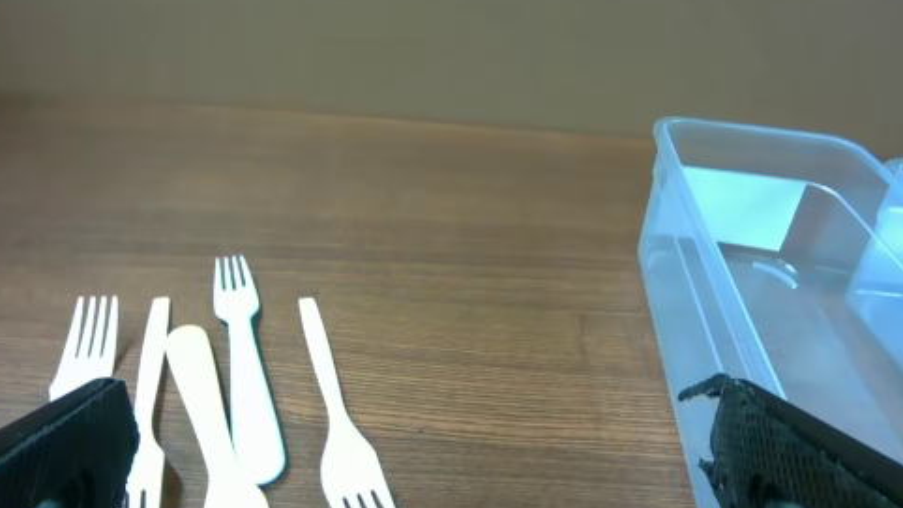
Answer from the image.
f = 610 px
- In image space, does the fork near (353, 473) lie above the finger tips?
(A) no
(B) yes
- (A)
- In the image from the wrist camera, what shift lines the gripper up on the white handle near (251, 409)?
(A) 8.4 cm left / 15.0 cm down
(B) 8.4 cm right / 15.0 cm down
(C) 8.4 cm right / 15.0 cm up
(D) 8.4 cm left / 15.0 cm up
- (A)
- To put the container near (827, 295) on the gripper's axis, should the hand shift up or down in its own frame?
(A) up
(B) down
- (B)
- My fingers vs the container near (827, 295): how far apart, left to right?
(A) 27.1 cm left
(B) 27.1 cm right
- (B)
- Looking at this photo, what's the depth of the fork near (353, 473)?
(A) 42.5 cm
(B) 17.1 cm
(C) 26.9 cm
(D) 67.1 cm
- (C)
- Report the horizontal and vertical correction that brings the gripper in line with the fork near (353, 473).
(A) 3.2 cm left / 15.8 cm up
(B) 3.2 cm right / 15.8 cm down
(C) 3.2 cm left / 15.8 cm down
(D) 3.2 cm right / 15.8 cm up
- (C)
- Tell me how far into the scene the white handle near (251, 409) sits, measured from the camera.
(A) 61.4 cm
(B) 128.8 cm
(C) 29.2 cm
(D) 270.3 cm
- (C)
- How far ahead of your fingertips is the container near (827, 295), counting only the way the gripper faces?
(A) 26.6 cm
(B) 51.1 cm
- (A)
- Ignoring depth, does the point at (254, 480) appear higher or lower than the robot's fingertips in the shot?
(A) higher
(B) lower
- (B)
